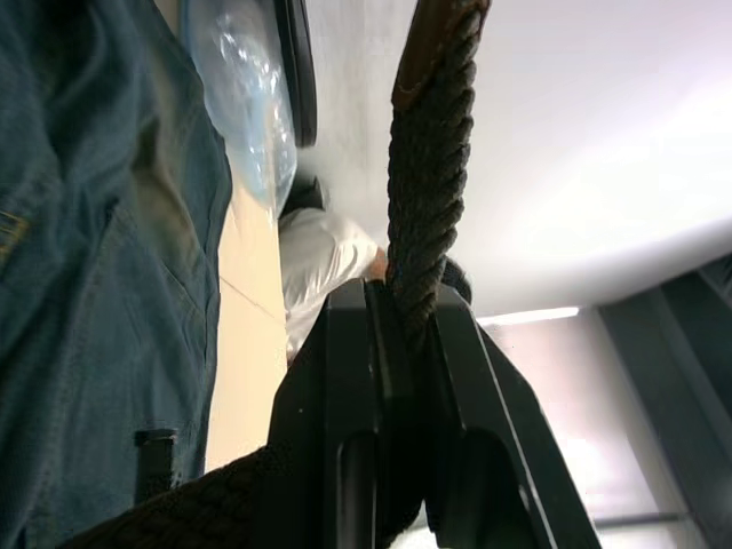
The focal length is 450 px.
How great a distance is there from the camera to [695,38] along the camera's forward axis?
79.7cm

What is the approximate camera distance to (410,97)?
0.071 metres

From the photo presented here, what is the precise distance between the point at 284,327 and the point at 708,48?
0.904 m

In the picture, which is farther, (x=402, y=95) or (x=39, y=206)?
(x=39, y=206)

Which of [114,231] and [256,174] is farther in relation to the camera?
[256,174]

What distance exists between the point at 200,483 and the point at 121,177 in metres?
0.239

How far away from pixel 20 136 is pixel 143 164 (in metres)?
0.090

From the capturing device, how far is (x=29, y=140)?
0.663 ft

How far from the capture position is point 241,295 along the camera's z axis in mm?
472

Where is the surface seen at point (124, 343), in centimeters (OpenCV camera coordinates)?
(-13.5, 3.9, 25.1)

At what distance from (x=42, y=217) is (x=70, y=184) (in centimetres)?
2.6

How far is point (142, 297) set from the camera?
27.6cm

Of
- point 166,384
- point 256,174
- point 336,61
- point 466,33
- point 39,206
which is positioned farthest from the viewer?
point 336,61

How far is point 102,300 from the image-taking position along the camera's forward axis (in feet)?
0.779

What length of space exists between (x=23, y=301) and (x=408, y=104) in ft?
0.646

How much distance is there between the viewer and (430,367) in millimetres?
65

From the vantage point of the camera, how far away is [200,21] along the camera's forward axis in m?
0.448

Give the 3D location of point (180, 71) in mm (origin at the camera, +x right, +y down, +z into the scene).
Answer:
(-153, -167, 370)

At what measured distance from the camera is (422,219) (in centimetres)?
6.8

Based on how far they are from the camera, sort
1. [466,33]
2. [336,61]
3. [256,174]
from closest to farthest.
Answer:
[466,33]
[256,174]
[336,61]

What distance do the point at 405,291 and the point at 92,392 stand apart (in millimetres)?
209

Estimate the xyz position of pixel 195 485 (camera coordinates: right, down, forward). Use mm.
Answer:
(-28, 35, 73)

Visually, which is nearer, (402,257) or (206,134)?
(402,257)
